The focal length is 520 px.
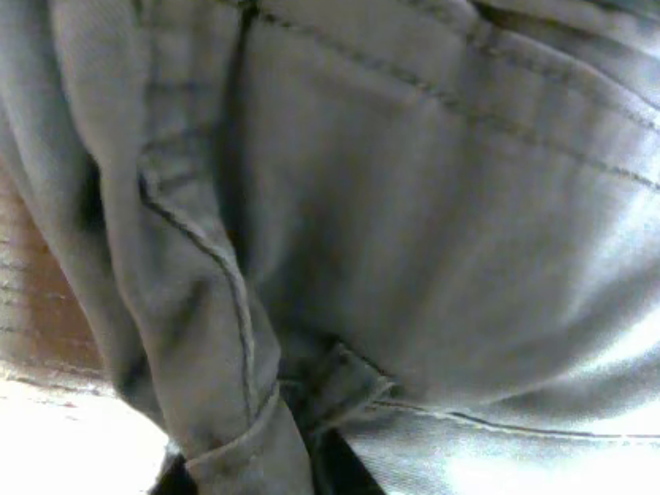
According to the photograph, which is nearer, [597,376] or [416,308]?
[416,308]

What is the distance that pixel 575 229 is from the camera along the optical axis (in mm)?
109

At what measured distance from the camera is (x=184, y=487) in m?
0.064

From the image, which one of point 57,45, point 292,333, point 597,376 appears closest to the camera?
point 57,45

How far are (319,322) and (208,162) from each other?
0.037 meters

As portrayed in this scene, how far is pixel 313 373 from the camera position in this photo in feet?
0.333

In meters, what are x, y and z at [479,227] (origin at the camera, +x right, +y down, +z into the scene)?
(0.028, -0.004, 0.102)

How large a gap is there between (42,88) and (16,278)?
0.033 m

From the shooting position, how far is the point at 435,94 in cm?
9.5

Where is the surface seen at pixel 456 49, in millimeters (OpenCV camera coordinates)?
(22, -35, 95)

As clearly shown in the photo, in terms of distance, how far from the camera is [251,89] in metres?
0.085

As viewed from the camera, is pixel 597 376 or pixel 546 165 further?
pixel 597 376

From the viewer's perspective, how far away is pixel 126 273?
0.080 meters

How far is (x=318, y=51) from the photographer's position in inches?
3.39

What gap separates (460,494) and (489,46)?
9.8 cm

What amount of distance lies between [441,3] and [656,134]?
0.169 ft

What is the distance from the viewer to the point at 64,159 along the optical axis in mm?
76

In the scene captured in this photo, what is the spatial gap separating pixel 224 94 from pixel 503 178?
0.054 m

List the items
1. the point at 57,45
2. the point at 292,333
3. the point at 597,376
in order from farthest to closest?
the point at 597,376 > the point at 292,333 > the point at 57,45

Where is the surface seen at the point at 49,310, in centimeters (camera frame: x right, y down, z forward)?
(-5.0, 1.1, 8.6)

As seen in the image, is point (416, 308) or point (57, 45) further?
point (416, 308)

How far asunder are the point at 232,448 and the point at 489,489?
79mm

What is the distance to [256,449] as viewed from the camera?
0.243 feet
